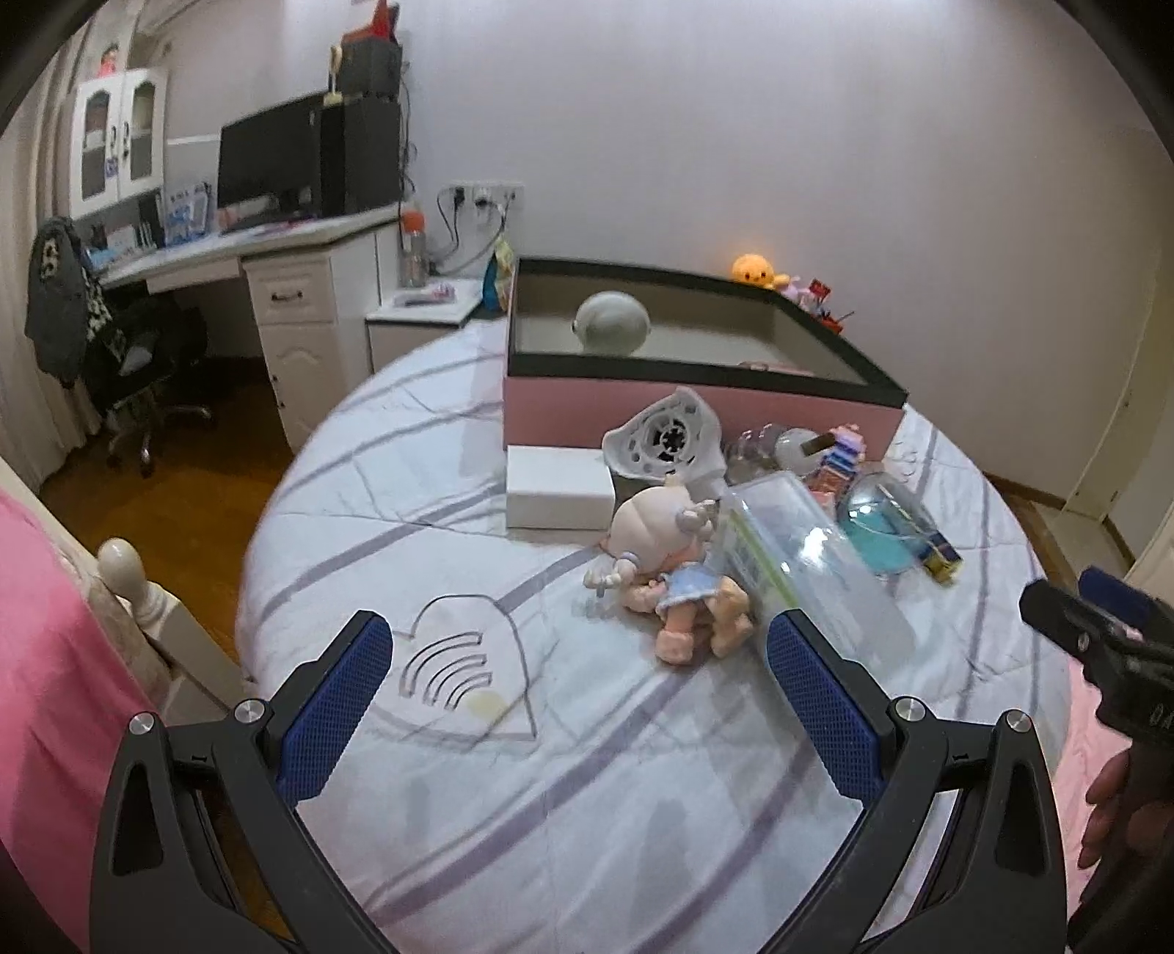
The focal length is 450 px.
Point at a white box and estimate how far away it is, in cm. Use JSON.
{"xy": [556, 488], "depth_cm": 20.3}
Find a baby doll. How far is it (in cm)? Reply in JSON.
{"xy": [658, 534], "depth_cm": 17.7}
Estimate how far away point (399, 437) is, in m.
0.249
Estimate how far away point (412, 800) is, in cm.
10.9
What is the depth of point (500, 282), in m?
1.268
